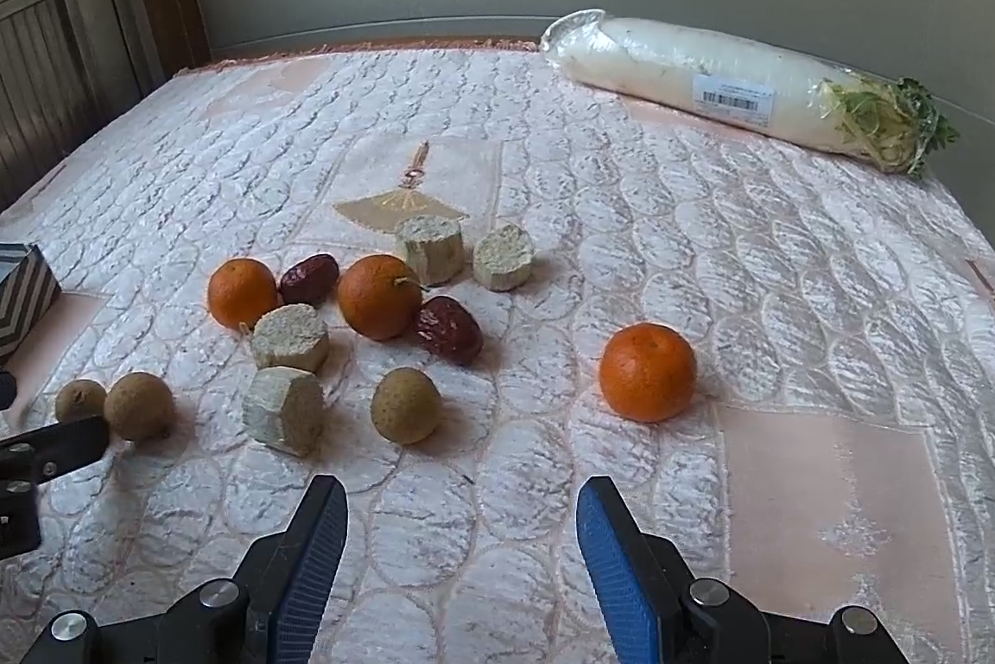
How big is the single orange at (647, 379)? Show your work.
Actual size ≈ 3.3 cm
Endpoints: (647, 322), (647, 423)
Size in the image = 423 - 322 = 101 px
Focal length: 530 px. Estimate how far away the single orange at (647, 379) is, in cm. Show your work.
Distance from the camera = focal length * actual size / size in the image = 530 * 3.3 / 101 = 17.3 cm
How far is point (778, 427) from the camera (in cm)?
16.6
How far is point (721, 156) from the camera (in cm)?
30.7
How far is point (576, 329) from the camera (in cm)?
20.9
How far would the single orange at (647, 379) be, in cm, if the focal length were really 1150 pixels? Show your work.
Distance from the camera = focal length * actual size / size in the image = 1150 * 3.3 / 101 = 37.6 cm
